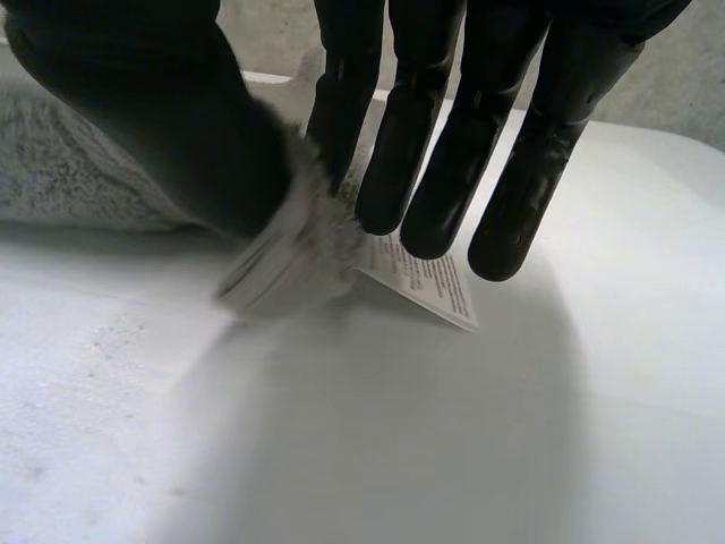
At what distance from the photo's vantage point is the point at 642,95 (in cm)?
55.8

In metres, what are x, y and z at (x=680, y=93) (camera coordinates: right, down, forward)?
(0.400, -0.218, 0.550)

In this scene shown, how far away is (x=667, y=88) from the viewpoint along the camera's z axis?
550mm

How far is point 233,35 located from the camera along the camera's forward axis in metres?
0.613

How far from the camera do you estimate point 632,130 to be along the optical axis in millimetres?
547

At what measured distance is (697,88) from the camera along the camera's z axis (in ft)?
1.785

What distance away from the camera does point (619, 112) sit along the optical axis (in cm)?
57.2

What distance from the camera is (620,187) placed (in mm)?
384

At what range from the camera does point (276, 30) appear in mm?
599

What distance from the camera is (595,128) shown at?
54.0cm
